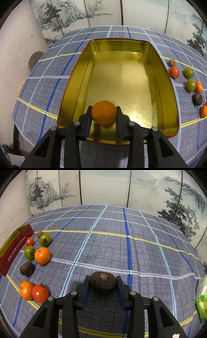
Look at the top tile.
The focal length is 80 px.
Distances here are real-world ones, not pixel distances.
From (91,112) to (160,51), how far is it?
0.314 m

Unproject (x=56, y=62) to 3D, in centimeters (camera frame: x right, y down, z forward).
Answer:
(-17.6, -9.6, 25.1)

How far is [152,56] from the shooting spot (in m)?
0.168

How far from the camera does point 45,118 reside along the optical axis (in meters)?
0.143

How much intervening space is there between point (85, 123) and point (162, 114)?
5.63 inches

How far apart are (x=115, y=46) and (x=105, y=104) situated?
0.182m

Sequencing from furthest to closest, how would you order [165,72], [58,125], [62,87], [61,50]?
[61,50]
[62,87]
[165,72]
[58,125]

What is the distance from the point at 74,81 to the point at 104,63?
0.335ft

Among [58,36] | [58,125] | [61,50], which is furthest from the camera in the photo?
[58,36]

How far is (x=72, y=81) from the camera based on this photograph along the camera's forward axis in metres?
0.133

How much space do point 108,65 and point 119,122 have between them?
153mm

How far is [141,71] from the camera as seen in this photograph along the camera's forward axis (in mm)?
180

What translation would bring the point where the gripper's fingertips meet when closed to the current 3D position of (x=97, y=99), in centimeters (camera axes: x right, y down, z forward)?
(-1.2, -1.0, 2.4)

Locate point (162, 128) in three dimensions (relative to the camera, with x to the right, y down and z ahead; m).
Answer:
(0.112, 0.079, 0.105)

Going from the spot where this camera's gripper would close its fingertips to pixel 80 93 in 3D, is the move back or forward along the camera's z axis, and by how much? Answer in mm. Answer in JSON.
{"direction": "forward", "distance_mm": 32}

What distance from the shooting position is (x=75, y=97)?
0.145 metres

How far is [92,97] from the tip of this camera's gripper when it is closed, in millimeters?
39

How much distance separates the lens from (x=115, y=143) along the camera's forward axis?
0.261 feet

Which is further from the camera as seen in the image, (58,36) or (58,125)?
(58,36)

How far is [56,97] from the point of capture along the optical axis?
0.170m

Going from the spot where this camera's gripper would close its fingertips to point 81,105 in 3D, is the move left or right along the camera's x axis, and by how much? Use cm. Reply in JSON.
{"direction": "left", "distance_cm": 4.4}

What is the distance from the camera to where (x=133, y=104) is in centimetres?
14.2

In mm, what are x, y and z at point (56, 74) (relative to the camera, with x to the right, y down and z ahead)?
(-145, -40, 213)

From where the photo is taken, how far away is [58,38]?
1042mm

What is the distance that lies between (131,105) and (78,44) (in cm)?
32.4

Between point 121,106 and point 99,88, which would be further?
point 99,88

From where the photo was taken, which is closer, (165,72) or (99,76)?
(165,72)
